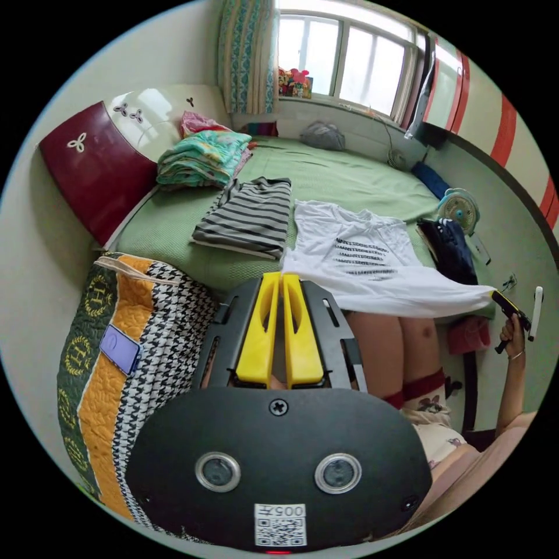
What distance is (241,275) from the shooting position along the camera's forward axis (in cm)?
42.2

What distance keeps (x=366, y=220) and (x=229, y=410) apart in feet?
2.158

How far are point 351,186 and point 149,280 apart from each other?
928 millimetres

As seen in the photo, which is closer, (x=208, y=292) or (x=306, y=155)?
(x=208, y=292)

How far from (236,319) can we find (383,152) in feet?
6.430

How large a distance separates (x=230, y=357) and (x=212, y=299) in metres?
0.511

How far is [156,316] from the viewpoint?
1.080 ft

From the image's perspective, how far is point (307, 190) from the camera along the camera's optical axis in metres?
0.616

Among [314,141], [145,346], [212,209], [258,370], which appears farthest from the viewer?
[314,141]

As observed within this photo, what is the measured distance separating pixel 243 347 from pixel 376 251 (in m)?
0.538

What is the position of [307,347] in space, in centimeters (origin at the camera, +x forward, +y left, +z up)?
(7.3, -1.2, -3.0)

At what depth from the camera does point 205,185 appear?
1.939ft

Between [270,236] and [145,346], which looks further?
[270,236]

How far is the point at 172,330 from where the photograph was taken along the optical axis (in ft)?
1.200

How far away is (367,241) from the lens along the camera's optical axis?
49.6cm

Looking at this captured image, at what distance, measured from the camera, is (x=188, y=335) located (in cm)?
40.3

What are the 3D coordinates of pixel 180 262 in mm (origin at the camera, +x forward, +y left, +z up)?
(405, 288, 61)

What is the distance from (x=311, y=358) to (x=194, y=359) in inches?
19.74

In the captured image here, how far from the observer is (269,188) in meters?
0.541

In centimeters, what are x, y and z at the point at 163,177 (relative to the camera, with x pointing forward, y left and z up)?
(50.3, 51.4, 46.3)

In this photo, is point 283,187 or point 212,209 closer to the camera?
point 212,209

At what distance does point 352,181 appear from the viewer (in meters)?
0.743

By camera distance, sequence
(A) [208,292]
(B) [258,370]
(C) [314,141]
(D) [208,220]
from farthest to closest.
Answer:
(C) [314,141] → (A) [208,292] → (D) [208,220] → (B) [258,370]
